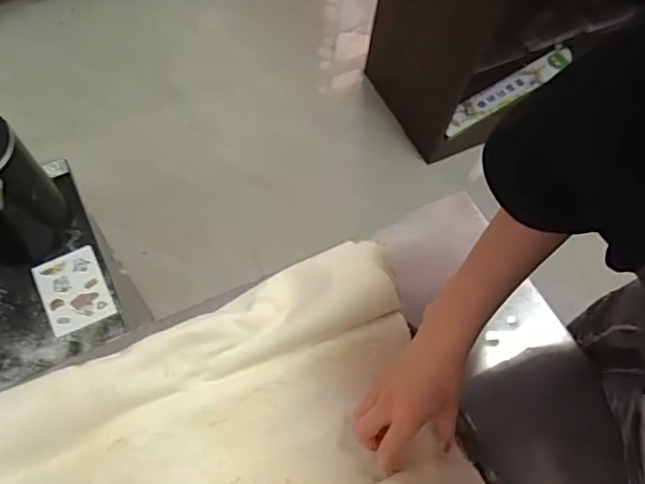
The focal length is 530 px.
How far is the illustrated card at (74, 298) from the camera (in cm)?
70.6
